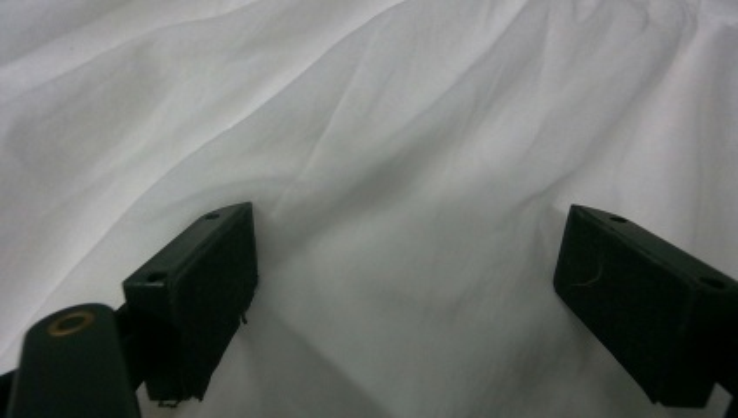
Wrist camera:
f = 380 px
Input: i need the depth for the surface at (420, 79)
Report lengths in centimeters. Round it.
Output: 14 cm.
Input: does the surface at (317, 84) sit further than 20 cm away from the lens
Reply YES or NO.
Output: NO.
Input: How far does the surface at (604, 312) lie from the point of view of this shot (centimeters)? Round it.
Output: Somewhere near 8 cm.
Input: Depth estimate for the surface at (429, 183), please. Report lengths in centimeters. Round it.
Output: Roughly 11 cm from the viewpoint.
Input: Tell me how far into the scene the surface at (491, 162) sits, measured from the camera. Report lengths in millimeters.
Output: I'd estimate 109 mm.
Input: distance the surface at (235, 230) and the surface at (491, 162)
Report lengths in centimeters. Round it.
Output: Looks like 7 cm.
